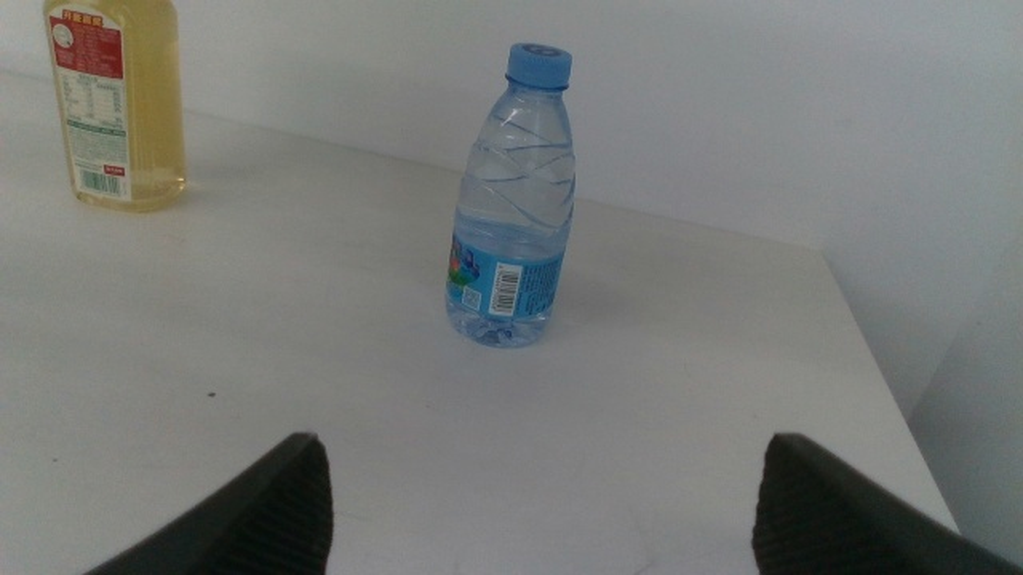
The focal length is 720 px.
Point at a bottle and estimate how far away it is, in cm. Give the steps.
Pixel: (513, 213)
Endpoints: (489, 344), (545, 47)
Span in pixels = √((545 − 489)² + (344 − 47)²) = 302 px
Actual span ≈ 16.6 cm
Depth = focal length × actual span / span in pixels = 720 × 16.6 / 302 = 39.6 cm
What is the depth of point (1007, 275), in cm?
59.9
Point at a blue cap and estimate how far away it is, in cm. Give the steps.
Pixel: (537, 63)
Endpoints: (508, 60), (569, 72)
Span in pixels = √((569 − 508)² + (72 − 60)²) = 62 px
Actual span ≈ 3.1 cm
Depth = focal length × actual span / span in pixels = 720 × 3.1 / 62 = 36.0 cm
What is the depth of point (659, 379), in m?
0.421
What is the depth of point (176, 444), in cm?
31.4
